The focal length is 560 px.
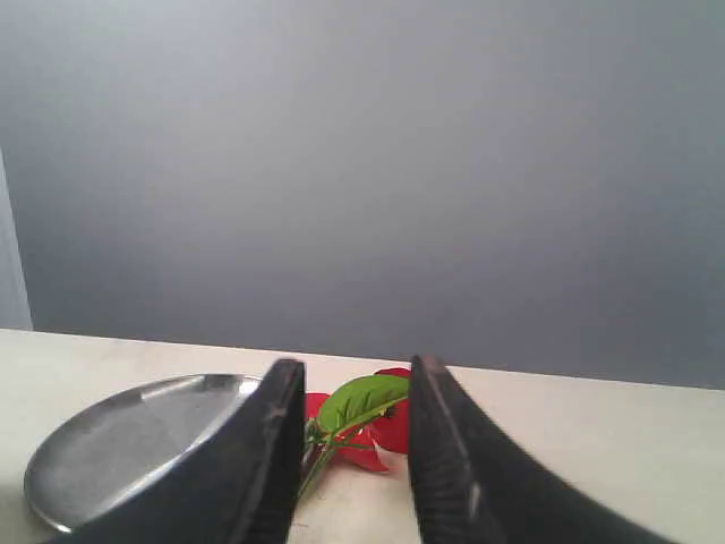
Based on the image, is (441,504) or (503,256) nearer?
(441,504)

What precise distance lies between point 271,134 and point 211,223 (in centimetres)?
17.6

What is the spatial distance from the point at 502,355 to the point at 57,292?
2.484ft

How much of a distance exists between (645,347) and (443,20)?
0.55m

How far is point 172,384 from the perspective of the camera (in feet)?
2.12

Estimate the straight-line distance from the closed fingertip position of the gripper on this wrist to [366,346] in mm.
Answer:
793

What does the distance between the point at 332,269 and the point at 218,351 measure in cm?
21.5

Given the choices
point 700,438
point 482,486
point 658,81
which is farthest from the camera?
point 658,81

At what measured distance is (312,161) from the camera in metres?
0.83

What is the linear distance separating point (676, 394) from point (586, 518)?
674 millimetres

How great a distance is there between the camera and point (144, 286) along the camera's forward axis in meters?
0.93

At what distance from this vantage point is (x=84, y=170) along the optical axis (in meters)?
0.90

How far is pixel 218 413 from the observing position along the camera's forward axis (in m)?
0.61

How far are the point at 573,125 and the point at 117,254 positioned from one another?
731mm

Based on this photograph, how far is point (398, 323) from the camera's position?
884 mm

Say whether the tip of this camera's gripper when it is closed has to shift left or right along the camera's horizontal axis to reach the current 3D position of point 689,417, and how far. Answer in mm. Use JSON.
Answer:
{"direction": "right", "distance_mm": 345}

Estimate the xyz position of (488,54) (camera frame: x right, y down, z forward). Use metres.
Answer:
(0.172, -0.261, 0.755)

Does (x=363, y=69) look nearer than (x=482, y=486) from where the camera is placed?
No

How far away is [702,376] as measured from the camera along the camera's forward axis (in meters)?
0.84

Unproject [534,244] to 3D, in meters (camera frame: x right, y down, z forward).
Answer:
(0.252, -0.007, 0.815)

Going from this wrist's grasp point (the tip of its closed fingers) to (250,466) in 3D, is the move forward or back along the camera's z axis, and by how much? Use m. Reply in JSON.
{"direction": "back", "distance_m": 0.045}

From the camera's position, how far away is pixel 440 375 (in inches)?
4.10

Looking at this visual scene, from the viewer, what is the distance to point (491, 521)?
64mm

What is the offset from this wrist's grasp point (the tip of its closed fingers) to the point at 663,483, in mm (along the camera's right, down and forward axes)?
(263, 172, 370)

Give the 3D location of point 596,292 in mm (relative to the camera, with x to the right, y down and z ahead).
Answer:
(344, 64, 822)

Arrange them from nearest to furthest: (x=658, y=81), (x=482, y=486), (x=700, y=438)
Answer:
(x=482, y=486)
(x=700, y=438)
(x=658, y=81)

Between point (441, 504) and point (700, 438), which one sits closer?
point (441, 504)
